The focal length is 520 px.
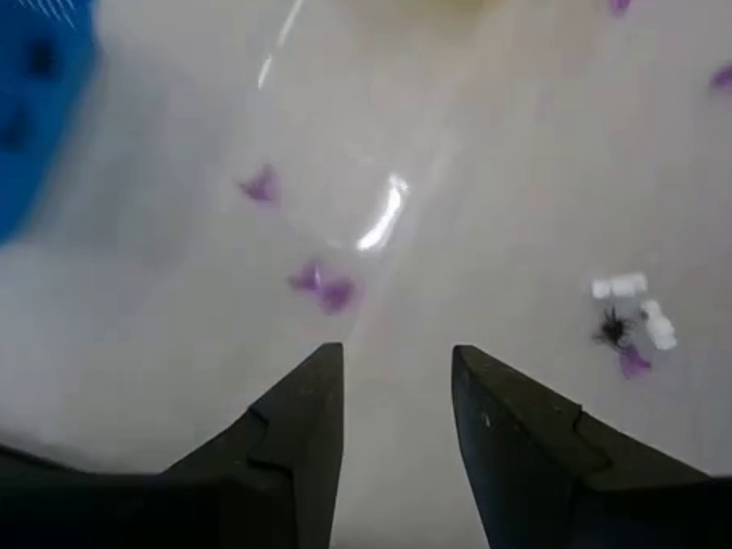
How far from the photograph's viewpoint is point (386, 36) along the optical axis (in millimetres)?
323

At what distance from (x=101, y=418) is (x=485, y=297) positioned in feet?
0.831

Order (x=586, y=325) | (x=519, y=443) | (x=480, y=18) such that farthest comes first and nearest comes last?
(x=586, y=325), (x=480, y=18), (x=519, y=443)

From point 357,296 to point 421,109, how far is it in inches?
4.92

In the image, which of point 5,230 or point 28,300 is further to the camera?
point 28,300

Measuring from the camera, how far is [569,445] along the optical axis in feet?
0.214

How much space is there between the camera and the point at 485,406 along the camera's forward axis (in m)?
0.085

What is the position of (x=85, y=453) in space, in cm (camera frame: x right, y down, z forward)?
(-17.1, 10.9, 31.0)

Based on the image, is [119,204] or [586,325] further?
[586,325]

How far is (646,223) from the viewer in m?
0.364

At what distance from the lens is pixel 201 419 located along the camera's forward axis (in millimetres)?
321

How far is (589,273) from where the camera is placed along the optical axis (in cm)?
35.9

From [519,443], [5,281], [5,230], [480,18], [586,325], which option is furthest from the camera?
[586,325]

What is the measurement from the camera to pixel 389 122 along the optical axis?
1.075ft

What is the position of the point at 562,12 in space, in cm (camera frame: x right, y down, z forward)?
(12.9, -17.2, 34.2)

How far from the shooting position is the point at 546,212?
35.1cm

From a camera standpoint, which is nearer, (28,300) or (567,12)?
(28,300)

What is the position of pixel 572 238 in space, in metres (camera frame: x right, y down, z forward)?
(0.139, -0.024, 0.355)

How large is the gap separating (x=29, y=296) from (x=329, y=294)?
17.7 centimetres

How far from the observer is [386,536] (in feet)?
1.143

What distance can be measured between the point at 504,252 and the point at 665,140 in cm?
13.9

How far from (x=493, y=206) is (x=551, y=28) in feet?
0.402

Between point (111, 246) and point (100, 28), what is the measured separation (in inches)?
4.97
